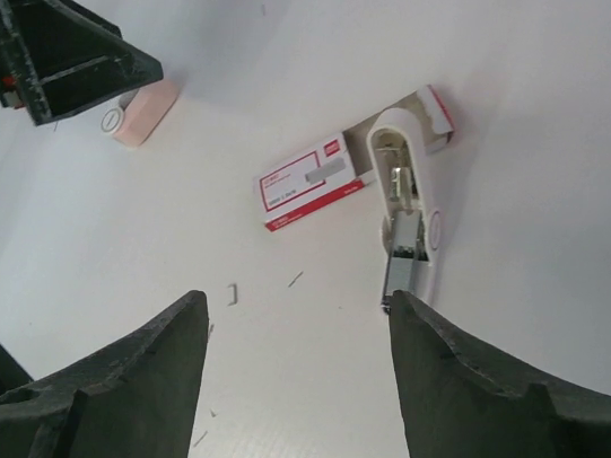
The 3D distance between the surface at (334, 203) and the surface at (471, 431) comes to 23.0 cm.
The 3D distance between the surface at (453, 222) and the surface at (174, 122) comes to 24.9 cm.
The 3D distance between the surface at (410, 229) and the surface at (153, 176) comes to 23.1 cm.
